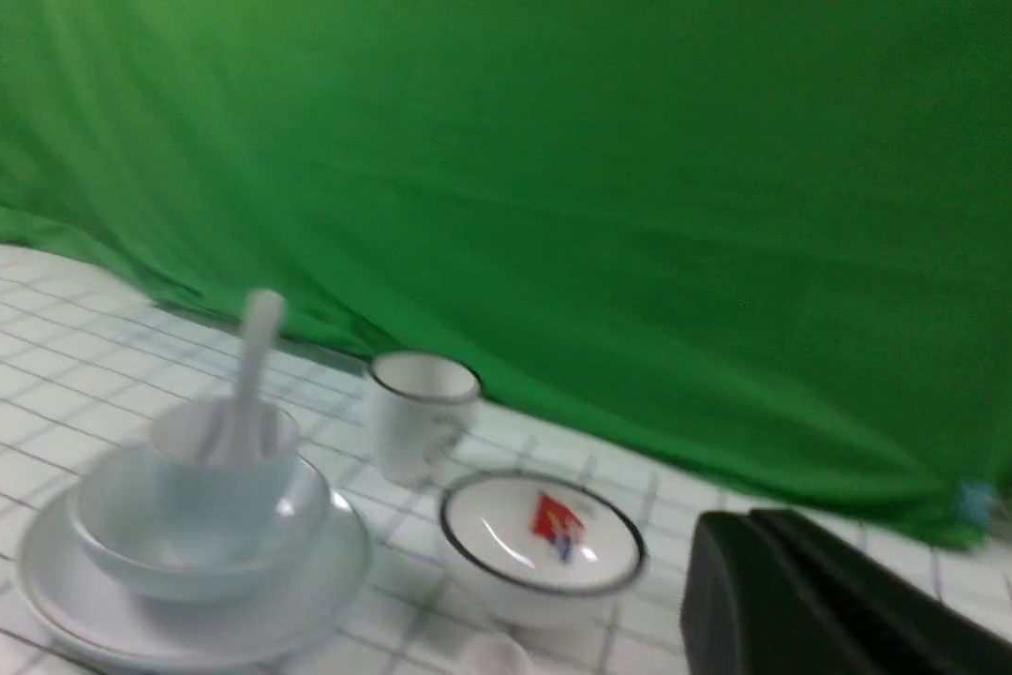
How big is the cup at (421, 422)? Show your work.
True size ≈ 8.8 cm
Edge pixels: (418, 482), (425, 354)
Apparent size = √((425 - 418)² + (482 - 354)²) = 128 px
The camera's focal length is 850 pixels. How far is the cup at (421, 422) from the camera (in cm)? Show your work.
Depth = focal length × true size / apparent size = 850 × 8.8 / 128 = 58.4 cm
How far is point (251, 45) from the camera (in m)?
0.734
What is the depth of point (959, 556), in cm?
61.7
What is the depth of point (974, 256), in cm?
56.5
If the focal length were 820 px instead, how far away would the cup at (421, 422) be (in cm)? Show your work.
Depth = focal length × true size / apparent size = 820 × 8.8 / 128 = 56.4 cm
